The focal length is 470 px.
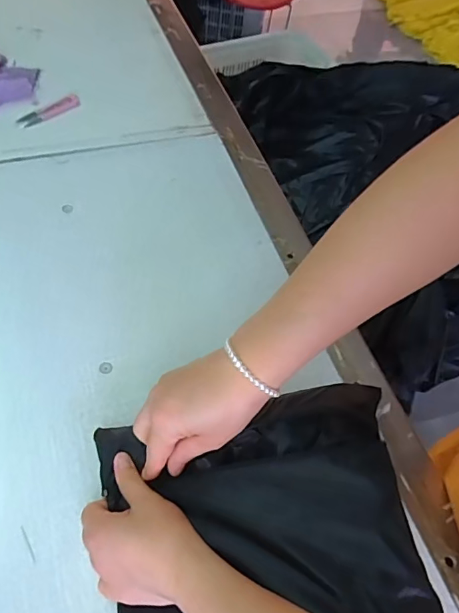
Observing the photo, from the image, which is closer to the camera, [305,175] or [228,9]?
[305,175]

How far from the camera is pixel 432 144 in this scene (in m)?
0.310

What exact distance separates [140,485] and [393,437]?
0.862 feet

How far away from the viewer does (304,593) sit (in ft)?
0.999

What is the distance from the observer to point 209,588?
28.1 cm

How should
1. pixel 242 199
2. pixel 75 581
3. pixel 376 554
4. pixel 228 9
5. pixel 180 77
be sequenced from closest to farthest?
pixel 376 554 → pixel 75 581 → pixel 242 199 → pixel 180 77 → pixel 228 9

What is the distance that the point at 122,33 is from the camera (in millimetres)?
853

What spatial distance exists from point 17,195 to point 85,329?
0.235 meters

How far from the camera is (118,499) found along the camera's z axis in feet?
1.181

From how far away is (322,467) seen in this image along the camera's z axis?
0.346 meters

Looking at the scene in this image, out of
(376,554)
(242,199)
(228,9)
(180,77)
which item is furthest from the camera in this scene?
(228,9)

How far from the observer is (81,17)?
0.883m

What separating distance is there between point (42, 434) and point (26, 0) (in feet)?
2.745

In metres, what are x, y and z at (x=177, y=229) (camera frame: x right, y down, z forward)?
(-0.069, -0.097, 0.613)

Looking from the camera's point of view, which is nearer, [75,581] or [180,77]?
[75,581]

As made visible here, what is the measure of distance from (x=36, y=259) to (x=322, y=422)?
38.5 centimetres

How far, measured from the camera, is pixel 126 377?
0.472 m

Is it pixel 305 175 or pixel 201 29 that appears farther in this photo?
pixel 201 29

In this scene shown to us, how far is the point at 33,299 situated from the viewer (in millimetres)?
514

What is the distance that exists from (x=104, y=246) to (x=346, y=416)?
36.1cm

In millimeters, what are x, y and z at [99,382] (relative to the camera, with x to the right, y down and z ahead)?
(-134, 78, 463)

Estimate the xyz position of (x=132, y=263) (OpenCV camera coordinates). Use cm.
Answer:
(-12.0, -5.2, 57.4)

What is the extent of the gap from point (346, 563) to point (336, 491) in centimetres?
4.9
